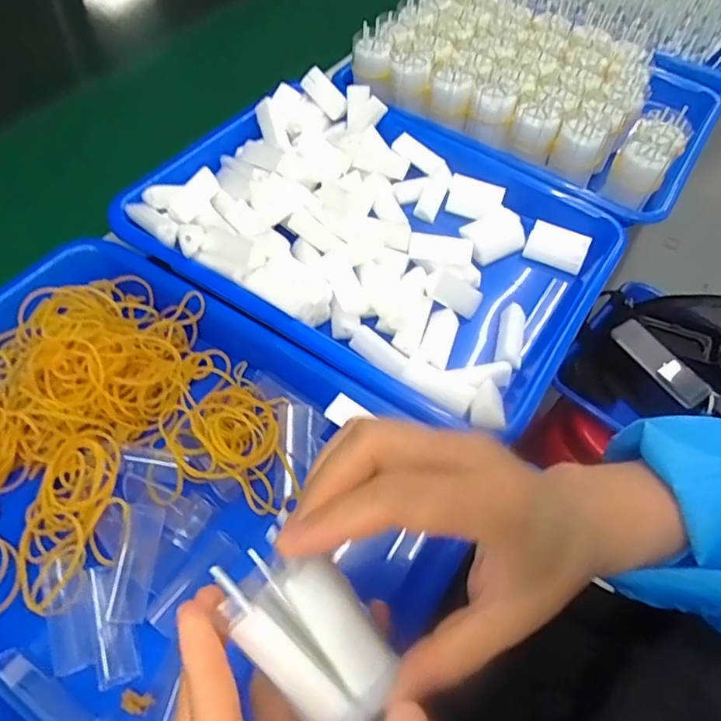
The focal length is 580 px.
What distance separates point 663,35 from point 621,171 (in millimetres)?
324

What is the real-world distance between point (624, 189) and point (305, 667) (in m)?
0.442

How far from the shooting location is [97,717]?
0.876 feet

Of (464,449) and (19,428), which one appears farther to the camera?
(19,428)

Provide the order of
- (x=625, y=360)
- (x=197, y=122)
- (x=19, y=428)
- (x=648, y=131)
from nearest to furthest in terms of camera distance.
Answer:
(x=19, y=428) → (x=648, y=131) → (x=625, y=360) → (x=197, y=122)

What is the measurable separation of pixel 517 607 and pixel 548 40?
1.723 feet

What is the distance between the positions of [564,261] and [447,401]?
176 mm

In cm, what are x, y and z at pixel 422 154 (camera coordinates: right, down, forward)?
(5.3, -17.7, 50.0)

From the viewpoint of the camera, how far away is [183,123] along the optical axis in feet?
4.423

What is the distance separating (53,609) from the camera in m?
0.293

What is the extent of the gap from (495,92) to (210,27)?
3.317 feet

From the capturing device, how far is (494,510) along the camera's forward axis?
0.207 meters

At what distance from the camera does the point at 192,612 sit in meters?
0.201

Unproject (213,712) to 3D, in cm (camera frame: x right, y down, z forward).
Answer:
(-4.8, 11.5, 18.9)

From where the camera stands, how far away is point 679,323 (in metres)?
0.769

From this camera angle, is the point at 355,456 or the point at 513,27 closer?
the point at 355,456

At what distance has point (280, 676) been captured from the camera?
0.669 feet

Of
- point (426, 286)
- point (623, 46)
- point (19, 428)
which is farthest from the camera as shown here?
point (623, 46)

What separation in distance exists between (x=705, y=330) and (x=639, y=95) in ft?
1.247

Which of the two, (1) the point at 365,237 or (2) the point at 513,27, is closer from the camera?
(1) the point at 365,237

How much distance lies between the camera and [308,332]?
370 millimetres

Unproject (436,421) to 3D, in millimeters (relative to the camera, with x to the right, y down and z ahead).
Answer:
(46, 37, 349)

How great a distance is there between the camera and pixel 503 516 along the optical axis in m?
0.207
